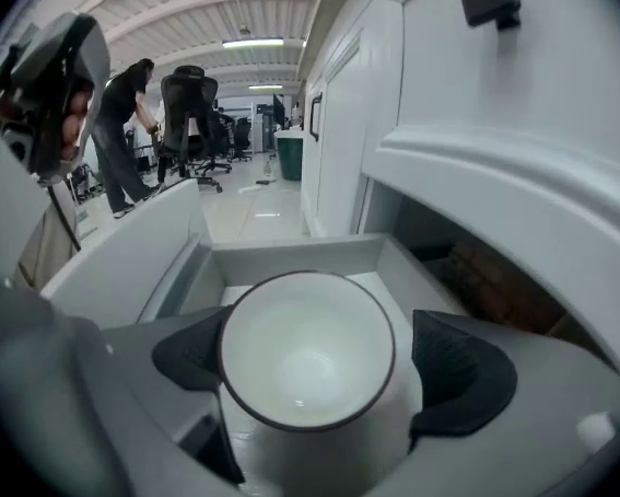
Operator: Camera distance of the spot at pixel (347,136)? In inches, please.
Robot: 7.8 in
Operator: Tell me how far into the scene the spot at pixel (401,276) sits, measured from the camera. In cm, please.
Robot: 16.3 cm
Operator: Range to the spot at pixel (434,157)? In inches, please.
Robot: 2.9 in
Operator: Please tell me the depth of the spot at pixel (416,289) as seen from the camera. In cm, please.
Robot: 14.4 cm
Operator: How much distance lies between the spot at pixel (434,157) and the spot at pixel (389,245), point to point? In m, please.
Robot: 0.120 m
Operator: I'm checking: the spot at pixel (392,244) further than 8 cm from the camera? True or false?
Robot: true
